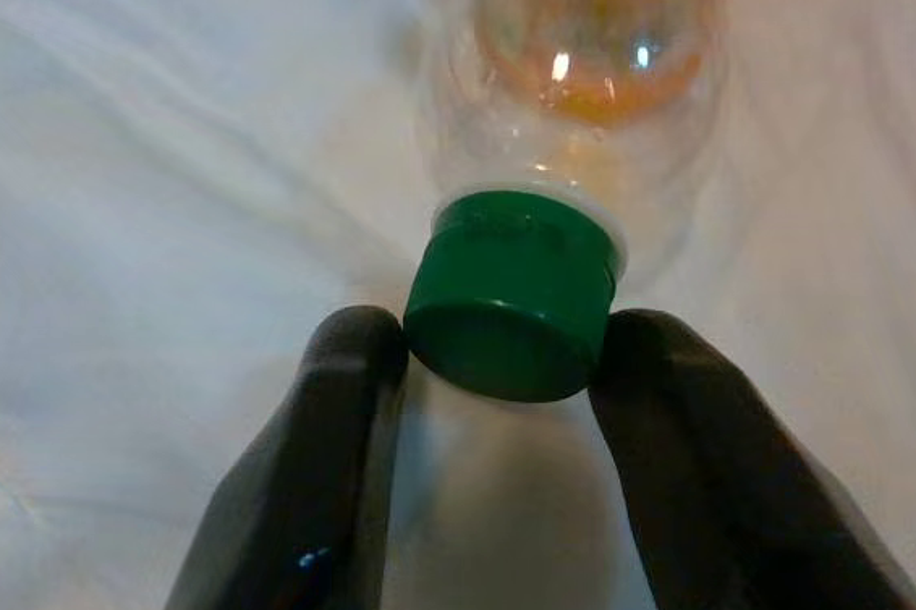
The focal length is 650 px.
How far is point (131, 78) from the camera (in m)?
0.15
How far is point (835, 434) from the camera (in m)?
0.11
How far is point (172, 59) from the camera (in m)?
0.15
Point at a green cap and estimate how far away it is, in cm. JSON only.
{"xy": [505, 308], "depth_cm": 8.8}
